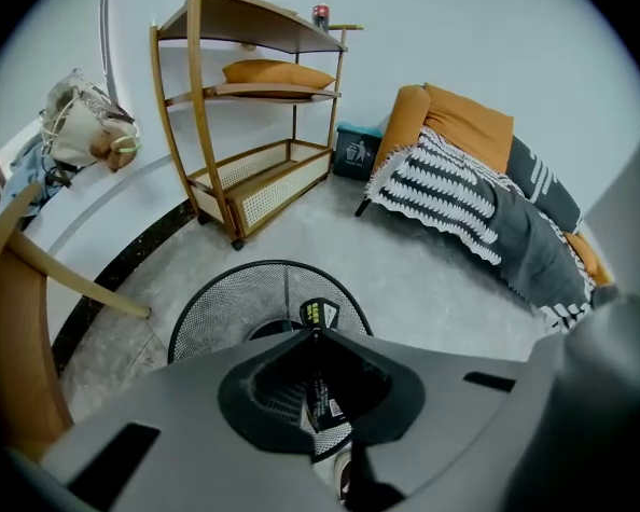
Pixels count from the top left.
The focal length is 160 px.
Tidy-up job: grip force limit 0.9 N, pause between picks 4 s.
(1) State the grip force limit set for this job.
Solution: The grip force limit is 0.9 N.
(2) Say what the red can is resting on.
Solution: The shelf unit's top shelf
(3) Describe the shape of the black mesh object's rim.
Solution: The rim of the black mesh object is round.
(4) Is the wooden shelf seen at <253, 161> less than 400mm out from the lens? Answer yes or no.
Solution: no
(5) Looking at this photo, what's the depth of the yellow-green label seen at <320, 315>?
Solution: 119mm
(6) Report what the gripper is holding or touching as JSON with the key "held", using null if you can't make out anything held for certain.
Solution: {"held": "black packet with yellow-green printing"}
